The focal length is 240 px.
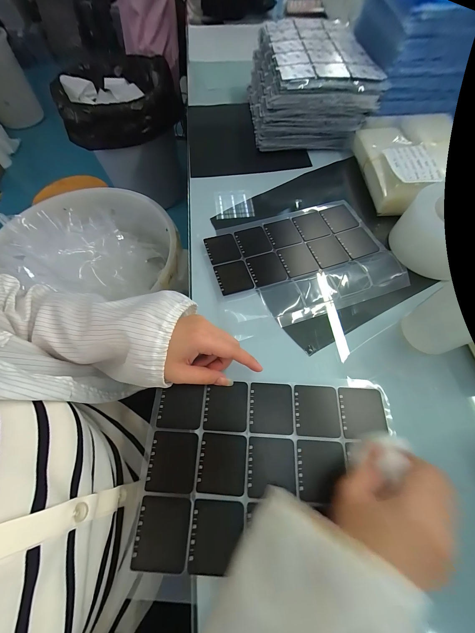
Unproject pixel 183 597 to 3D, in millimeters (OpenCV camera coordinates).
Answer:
(-66, 346, 292)

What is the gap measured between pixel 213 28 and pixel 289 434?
3.725 feet

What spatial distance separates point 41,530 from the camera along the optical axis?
0.18 m

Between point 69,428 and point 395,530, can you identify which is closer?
point 395,530

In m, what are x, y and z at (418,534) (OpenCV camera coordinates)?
(0.138, 0.166, 0.181)

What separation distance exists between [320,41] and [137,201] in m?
0.58

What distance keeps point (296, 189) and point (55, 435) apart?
0.61m

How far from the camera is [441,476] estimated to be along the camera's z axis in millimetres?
199

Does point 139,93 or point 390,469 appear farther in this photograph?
point 139,93

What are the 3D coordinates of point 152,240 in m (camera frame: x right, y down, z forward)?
(-0.300, -0.266, 0.834)

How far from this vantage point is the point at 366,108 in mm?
421

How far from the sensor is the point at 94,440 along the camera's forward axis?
0.28 metres

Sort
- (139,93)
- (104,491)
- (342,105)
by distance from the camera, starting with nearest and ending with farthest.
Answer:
(104,491) < (342,105) < (139,93)

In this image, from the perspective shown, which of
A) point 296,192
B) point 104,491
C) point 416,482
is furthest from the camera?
point 296,192

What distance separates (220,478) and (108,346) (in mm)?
186

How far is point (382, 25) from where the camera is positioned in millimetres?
531

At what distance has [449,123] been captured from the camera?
417 mm

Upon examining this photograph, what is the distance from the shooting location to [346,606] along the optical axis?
15.6cm

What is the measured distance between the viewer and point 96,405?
38.2 cm

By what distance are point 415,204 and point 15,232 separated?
94.5 centimetres

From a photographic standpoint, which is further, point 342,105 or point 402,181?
point 342,105

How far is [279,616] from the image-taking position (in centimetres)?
16.4

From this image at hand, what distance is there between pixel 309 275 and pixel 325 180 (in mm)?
307
